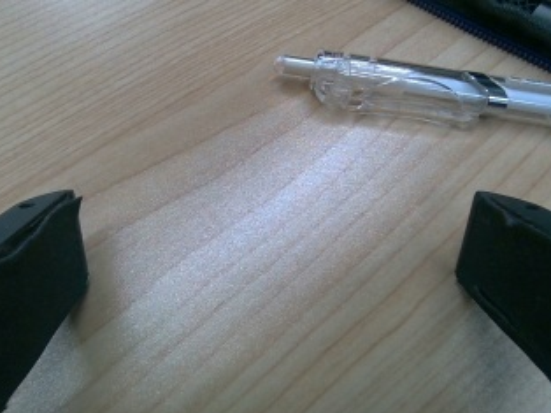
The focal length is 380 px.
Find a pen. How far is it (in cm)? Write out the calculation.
Position in the image: (362, 83)
Opposite edges: (444, 122), (451, 71)
Size in the image = sqrt((451 - 444)^2 + (122 - 71)^2) = 51 px
Physical size: about 1.4 cm
Depth = focal length * physical size / size in the image = 380 * 1.4 / 51 = 10.4 cm
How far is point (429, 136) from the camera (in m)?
0.114
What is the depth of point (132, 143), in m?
0.112
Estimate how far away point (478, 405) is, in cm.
8.6
